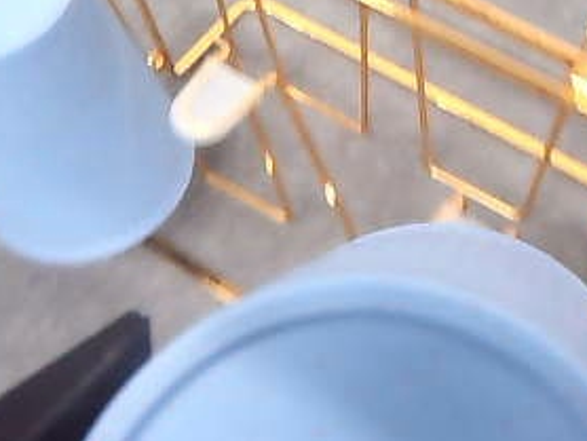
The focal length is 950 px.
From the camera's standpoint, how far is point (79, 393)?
104 millimetres

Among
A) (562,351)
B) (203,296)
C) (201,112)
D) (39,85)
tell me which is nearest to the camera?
(562,351)

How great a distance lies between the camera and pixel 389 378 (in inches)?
3.20

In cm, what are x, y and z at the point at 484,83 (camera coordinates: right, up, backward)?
(8.7, 6.2, -42.6)

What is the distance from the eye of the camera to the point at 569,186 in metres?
0.398

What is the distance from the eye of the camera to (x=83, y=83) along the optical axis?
0.311m

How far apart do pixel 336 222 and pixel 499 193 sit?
7.1 centimetres

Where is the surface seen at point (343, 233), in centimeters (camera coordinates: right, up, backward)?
(2.1, -0.5, -40.6)

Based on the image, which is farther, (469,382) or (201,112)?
(201,112)

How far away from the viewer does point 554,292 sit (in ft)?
0.458

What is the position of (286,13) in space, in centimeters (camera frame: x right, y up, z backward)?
(-0.4, 10.0, -45.9)

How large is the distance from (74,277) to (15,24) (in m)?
0.146

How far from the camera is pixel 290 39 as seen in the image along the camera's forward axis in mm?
454

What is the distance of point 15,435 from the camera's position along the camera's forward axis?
0.095 meters

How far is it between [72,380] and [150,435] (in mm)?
23

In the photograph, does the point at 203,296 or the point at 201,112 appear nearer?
the point at 201,112

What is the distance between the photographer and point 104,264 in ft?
1.362

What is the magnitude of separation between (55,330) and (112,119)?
4.52 inches

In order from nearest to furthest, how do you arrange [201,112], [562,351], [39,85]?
[562,351], [201,112], [39,85]

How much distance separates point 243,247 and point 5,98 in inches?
5.36

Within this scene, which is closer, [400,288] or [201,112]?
[400,288]

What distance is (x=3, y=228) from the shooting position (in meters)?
0.363
